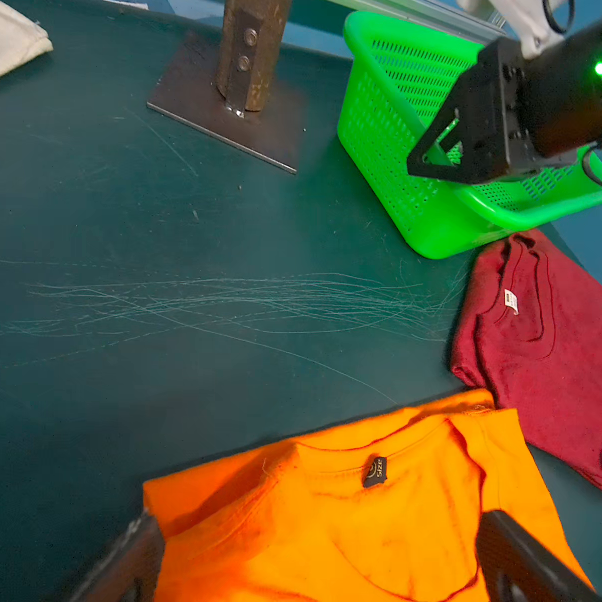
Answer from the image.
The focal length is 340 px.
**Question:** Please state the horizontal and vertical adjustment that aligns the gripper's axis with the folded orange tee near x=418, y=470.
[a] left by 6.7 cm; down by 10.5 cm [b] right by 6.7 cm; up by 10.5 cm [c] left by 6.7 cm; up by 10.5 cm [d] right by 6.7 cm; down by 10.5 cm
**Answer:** d

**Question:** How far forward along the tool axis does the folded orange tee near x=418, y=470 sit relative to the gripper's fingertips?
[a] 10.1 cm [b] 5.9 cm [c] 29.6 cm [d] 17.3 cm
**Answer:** a

